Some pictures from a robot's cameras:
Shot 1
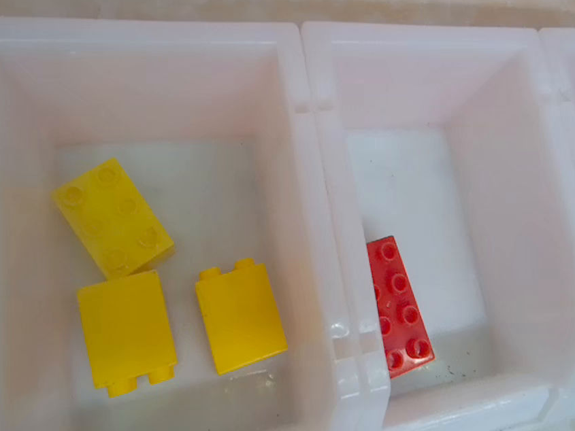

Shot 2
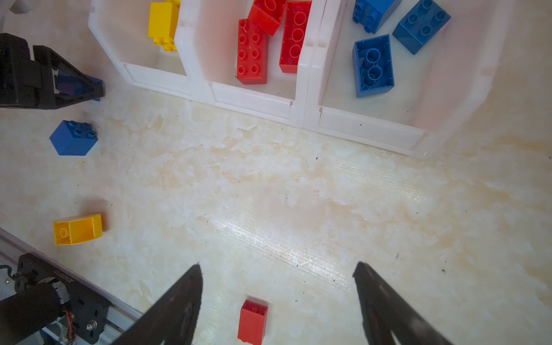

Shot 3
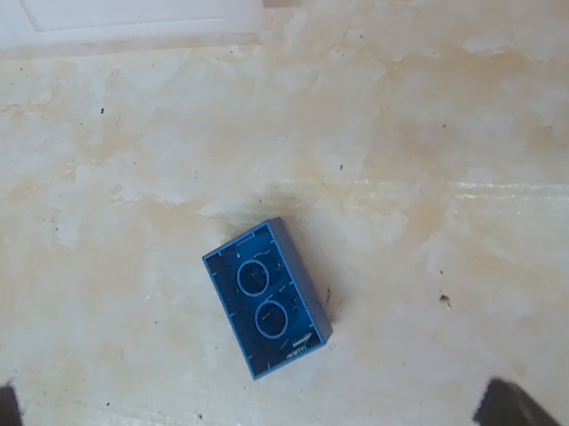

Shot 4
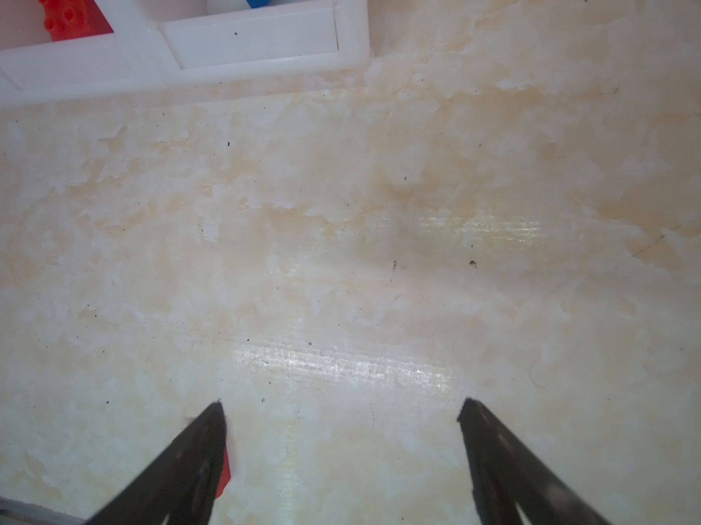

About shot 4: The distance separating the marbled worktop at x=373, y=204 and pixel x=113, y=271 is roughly 20 cm.
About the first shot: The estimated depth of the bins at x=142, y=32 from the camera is 18 cm.
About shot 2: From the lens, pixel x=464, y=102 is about 13 cm away.
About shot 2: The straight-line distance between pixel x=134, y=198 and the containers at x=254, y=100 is 24 cm.
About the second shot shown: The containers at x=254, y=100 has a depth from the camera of 20 cm.
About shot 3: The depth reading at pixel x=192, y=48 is 24 cm.
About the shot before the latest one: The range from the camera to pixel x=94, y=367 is 26 cm.
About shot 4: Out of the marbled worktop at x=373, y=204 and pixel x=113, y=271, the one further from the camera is pixel x=113, y=271.
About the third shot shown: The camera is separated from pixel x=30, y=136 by 27 cm.
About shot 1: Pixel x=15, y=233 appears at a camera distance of 17 cm.
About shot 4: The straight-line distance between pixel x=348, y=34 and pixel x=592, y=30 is 13 cm.
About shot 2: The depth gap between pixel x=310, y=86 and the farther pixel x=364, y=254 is 6 cm.
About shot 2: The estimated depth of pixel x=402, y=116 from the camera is 21 cm.
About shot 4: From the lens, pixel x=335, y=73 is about 18 cm away.
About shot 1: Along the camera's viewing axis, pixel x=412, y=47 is 20 cm out.
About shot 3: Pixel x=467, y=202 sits 22 cm from the camera.
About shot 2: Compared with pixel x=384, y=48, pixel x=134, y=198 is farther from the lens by 10 cm.
